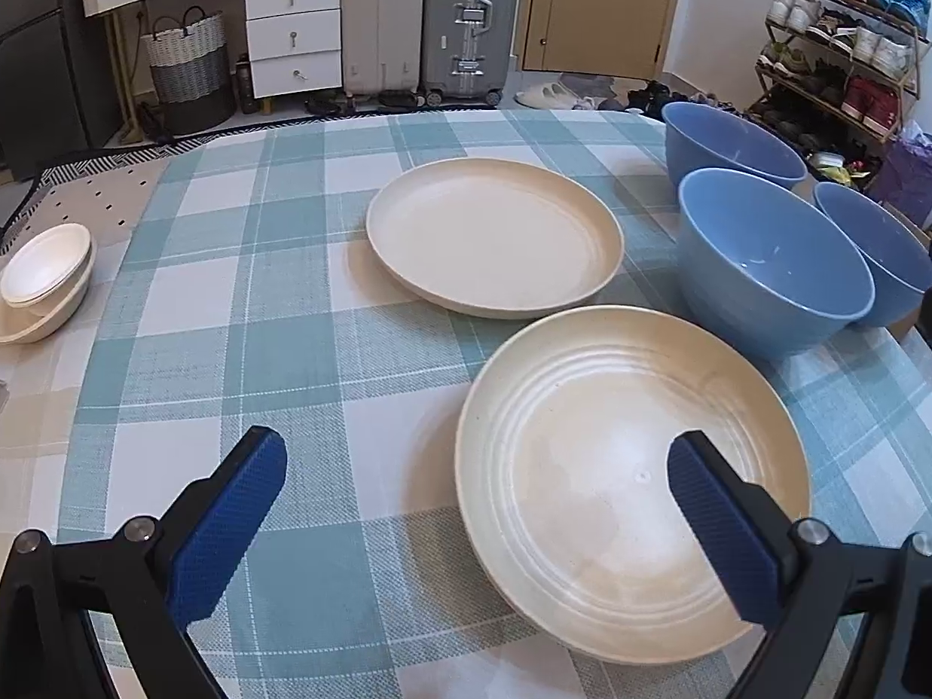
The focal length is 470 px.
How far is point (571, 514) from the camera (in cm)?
24.6
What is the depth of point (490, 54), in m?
1.96
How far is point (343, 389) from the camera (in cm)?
31.2
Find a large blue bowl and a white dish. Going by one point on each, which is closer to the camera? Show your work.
Large blue bowl: at (753, 299), depth ≈ 27.9 cm
White dish: at (493, 238), depth ≈ 44.0 cm
Compare the depths: 27.9 < 44.0
Answer: large blue bowl
